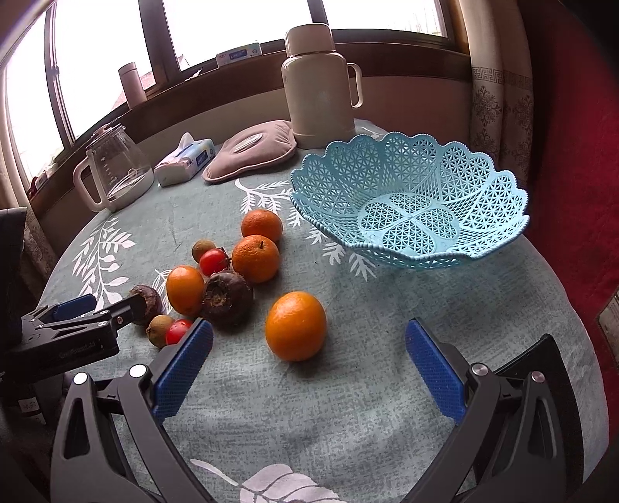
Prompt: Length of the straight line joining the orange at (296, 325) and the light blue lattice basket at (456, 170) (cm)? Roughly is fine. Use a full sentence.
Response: The Euclidean distance from the orange at (296, 325) to the light blue lattice basket at (456, 170) measures 25 centimetres.

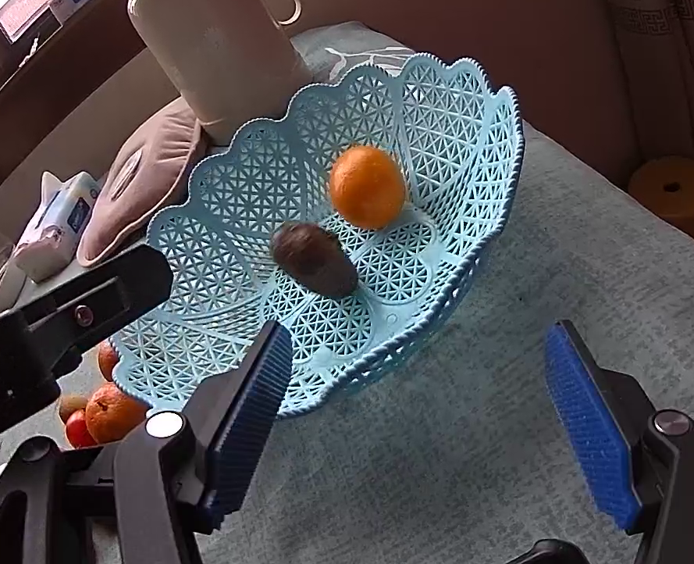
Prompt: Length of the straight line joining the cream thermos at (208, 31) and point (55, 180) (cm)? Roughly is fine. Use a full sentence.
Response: The Euclidean distance from the cream thermos at (208, 31) to point (55, 180) measures 33 centimetres.

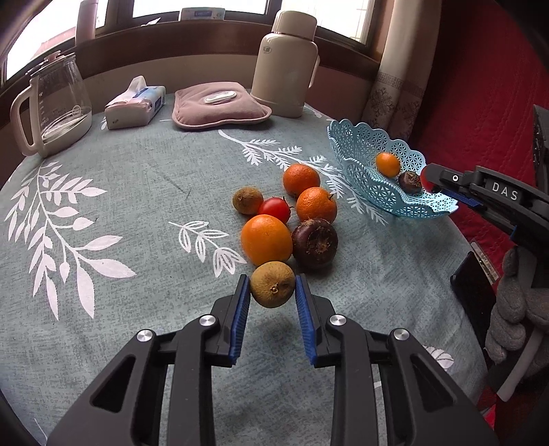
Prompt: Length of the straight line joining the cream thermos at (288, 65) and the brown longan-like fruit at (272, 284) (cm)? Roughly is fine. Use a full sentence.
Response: The Euclidean distance from the cream thermos at (288, 65) to the brown longan-like fruit at (272, 284) measures 41 centimetres.

